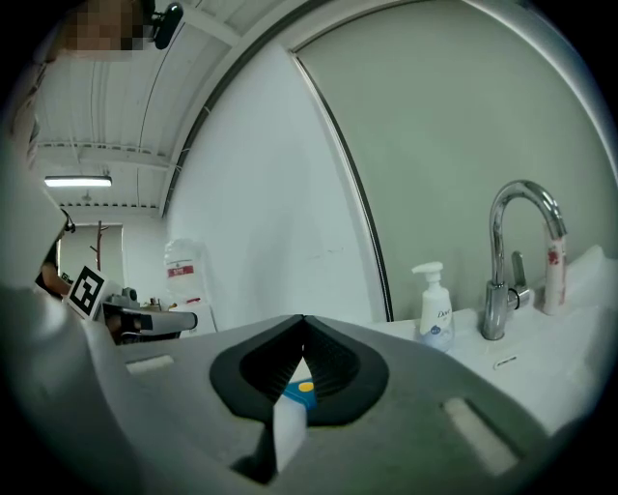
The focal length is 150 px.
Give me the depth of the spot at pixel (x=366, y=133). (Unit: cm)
That's 41.1 centimeters.
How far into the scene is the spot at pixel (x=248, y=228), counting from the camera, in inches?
Roughly 22.2 inches.
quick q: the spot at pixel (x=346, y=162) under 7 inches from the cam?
No.
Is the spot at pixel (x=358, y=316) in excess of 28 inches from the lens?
No.
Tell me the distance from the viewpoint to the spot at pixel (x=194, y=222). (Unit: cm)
The spot at pixel (x=194, y=222) sits about 102.1 centimeters away.
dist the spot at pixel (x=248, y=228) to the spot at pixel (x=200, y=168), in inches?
roughly 37.8 inches
